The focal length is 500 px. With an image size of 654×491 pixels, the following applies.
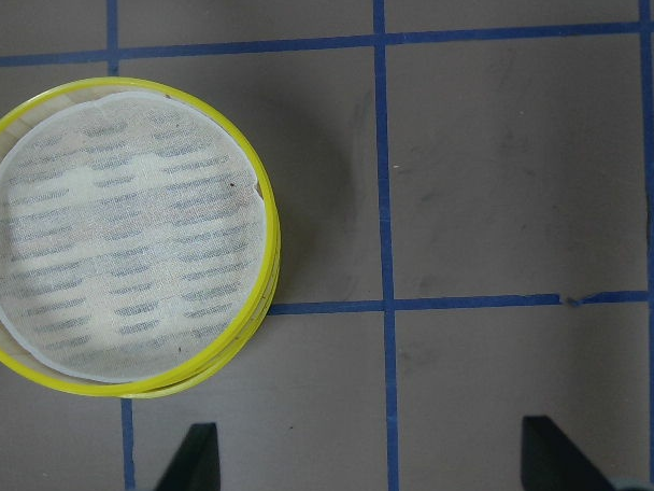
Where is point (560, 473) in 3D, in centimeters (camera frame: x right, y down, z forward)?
(5.7, 5.5, 11.9)

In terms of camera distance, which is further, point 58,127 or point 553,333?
point 553,333

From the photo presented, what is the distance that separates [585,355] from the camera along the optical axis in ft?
1.46

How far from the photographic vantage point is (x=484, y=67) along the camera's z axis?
0.44 metres

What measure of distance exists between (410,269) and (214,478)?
1.076 feet

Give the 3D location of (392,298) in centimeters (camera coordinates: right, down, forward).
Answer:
(5.9, 4.8, 44.9)

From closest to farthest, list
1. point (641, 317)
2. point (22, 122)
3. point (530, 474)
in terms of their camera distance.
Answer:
point (530, 474)
point (22, 122)
point (641, 317)

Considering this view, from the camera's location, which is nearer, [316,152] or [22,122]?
[22,122]

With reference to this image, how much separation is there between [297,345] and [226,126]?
210 mm

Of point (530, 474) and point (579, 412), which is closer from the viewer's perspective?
point (530, 474)

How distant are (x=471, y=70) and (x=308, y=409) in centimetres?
33.9

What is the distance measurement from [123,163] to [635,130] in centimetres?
43.4

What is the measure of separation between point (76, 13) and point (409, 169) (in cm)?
33.3

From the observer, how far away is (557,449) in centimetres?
12.3

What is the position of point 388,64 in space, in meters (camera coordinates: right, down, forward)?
(0.055, -0.162, 0.444)

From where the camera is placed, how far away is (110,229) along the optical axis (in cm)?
36.8

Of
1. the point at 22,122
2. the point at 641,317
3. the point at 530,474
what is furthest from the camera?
the point at 641,317

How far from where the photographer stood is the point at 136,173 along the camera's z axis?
1.227 ft

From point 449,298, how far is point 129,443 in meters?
0.32

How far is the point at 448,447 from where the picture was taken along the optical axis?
0.45m

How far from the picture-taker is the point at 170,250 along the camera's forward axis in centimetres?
36.7

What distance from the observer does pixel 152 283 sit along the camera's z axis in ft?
1.19

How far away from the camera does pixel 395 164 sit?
0.45 meters
